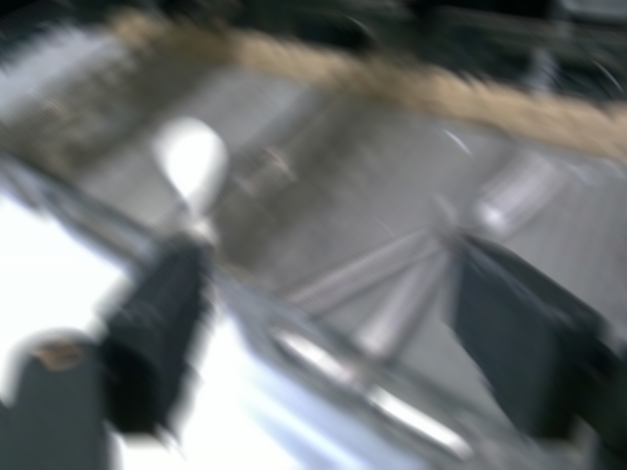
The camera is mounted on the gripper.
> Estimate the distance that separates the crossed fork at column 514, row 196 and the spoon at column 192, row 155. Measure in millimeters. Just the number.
227
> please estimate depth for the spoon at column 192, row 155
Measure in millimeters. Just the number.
316
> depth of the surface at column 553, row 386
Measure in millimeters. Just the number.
72
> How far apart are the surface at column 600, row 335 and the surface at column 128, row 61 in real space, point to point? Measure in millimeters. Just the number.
357
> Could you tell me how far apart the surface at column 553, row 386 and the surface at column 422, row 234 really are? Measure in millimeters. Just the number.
203
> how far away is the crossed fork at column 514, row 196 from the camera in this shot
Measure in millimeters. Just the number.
289
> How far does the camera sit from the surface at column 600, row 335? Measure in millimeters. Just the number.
69
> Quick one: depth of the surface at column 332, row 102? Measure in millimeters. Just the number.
268
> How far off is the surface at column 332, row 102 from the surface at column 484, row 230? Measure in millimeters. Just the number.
124
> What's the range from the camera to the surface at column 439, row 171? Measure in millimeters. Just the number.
310
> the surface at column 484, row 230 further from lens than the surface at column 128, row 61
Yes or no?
no
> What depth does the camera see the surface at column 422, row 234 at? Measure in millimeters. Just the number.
271
